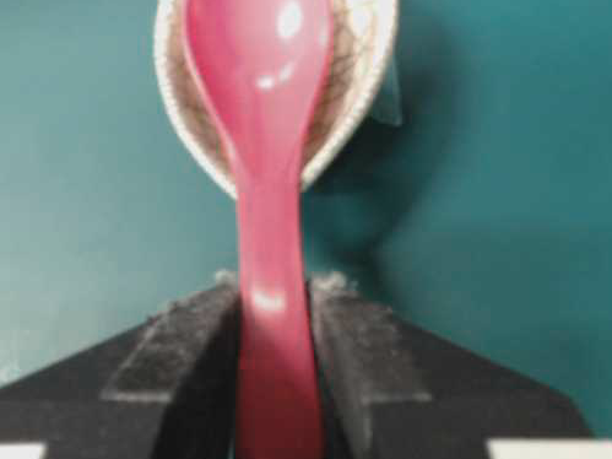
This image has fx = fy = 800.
How far does the camera sit from the spoon @ (264, 80)? I need it in cm. A rough figure will do.
roughly 17 cm
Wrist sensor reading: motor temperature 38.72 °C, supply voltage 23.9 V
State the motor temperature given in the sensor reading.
38.72 °C
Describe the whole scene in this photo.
A dark gripper at the bottom of the view holds a glossy pinkish-red spoon that points toward the top. Behind the spoon's head is a round, bowl-like container with a pale rim and a tan interior, partly cut off by the top edge. The background is a plain teal surface.
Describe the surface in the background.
It is a plain teal surface that looks darker toward the right.
